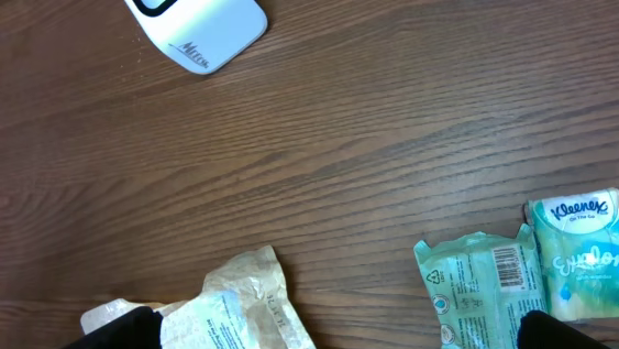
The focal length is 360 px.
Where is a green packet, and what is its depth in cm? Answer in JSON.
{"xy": [479, 269], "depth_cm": 23.2}
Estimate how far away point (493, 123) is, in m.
0.257
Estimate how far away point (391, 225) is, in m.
0.275
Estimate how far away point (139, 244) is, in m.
0.355
